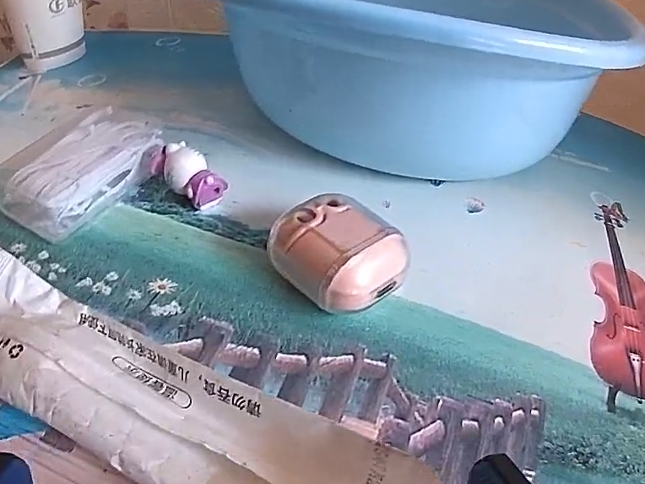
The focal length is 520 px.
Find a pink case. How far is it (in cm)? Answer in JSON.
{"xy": [330, 244], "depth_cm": 17.5}
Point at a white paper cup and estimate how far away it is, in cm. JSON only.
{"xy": [44, 3], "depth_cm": 31.8}
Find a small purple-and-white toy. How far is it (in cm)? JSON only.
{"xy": [180, 164], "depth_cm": 22.2}
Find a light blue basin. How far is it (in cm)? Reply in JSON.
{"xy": [400, 53], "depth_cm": 16.6}
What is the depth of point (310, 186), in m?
0.240
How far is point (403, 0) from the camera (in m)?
0.321
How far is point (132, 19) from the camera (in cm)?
86.1
